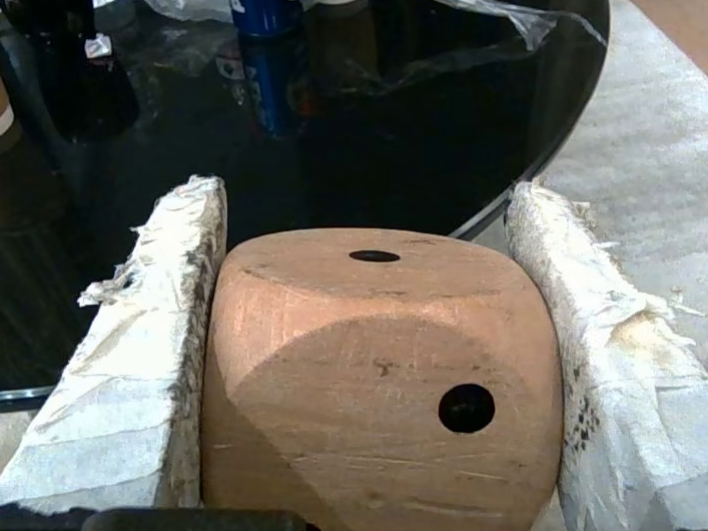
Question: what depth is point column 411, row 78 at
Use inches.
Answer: Depth: 20.5 inches.

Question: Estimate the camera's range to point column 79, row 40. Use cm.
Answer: I'd estimate 57.2 centimeters.

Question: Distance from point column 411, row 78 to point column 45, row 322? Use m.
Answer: It's about 0.330 meters.

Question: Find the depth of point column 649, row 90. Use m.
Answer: 1.174 meters, roughly.

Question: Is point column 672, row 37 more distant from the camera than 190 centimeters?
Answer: no

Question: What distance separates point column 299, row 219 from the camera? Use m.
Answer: It's about 0.428 meters away.

